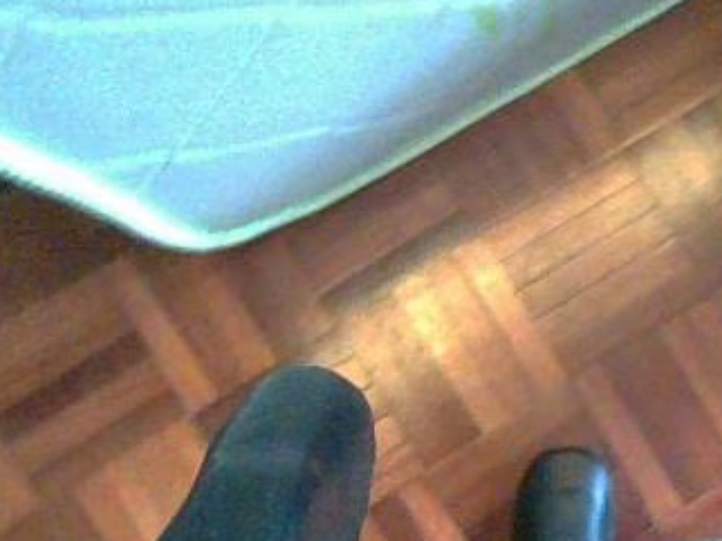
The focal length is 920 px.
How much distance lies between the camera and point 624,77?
65.3cm

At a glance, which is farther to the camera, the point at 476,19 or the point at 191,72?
the point at 476,19

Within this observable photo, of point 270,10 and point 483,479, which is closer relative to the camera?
point 270,10

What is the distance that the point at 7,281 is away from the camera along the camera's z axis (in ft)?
2.268

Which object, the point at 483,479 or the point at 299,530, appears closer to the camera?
the point at 299,530

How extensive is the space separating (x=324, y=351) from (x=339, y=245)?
0.075m

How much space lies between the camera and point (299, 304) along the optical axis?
662mm

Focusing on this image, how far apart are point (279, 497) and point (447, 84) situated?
1.532 feet

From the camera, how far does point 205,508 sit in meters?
0.071

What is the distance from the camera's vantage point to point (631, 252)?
639 mm

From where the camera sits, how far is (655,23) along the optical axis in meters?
0.655

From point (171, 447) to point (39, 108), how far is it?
37.3 cm

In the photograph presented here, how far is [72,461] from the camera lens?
0.670 m

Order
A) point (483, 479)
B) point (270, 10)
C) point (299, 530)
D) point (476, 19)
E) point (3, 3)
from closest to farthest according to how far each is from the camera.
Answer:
1. point (299, 530)
2. point (3, 3)
3. point (270, 10)
4. point (476, 19)
5. point (483, 479)

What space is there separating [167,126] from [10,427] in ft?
1.223

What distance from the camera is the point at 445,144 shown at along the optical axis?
26.05 inches

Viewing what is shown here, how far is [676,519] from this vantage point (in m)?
0.608

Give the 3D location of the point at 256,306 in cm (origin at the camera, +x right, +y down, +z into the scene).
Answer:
(-7.2, 2.6, 66.6)

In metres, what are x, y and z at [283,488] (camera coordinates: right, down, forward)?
(-0.006, 0.017, 0.073)

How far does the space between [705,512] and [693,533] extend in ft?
0.054

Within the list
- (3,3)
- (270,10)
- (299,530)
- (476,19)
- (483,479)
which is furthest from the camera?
(483,479)

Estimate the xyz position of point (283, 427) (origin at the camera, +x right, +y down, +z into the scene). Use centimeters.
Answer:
(-0.7, 1.4, 8.3)

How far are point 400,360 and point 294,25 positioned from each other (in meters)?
0.320
